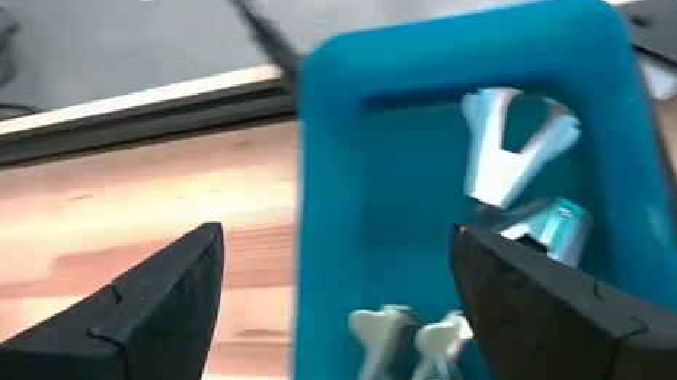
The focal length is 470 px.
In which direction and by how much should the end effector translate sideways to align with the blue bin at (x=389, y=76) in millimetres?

Roughly 34 millimetres right.

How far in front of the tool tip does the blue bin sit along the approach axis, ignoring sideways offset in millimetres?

Roughly 137 millimetres ahead of the tips.

